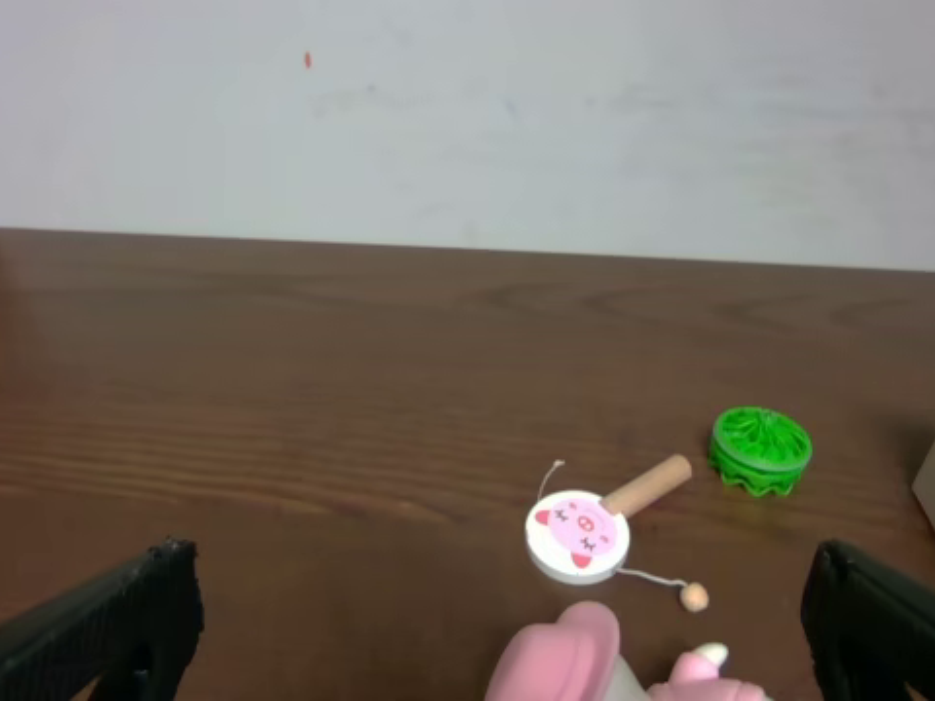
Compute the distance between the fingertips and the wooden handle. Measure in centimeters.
approximately 26.0 cm
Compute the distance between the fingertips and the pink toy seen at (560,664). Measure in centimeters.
approximately 12.6 cm
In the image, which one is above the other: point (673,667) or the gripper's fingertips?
the gripper's fingertips
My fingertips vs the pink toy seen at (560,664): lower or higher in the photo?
higher
